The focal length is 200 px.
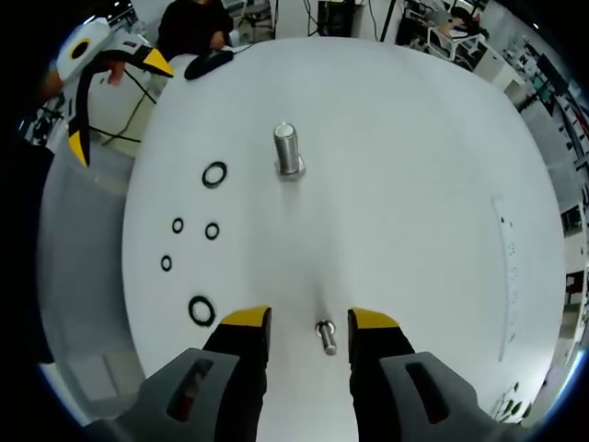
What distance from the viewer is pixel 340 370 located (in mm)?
157

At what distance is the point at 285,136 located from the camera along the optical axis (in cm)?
14.3

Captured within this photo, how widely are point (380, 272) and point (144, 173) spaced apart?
343 mm

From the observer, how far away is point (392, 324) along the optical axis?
0.08m

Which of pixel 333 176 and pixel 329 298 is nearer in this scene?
pixel 329 298

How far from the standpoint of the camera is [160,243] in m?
0.19

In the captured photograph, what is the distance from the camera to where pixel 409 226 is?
19.1cm

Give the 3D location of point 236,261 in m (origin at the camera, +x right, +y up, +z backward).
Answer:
(-0.066, -0.036, -0.186)

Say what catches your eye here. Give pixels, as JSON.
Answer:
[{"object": "small upright steel bolt", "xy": [324, 336]}]

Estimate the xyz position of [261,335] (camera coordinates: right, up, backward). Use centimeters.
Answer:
(-1.9, -5.1, -7.9)

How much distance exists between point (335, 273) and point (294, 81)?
28.3 centimetres

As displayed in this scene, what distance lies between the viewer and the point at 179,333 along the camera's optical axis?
16.6 centimetres

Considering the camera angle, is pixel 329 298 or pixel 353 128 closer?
pixel 329 298

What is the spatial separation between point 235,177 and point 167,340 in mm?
217

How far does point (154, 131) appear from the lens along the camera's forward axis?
0.777ft

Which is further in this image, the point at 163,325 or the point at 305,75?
the point at 305,75

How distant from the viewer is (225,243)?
19.0 centimetres

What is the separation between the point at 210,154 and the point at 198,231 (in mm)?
100
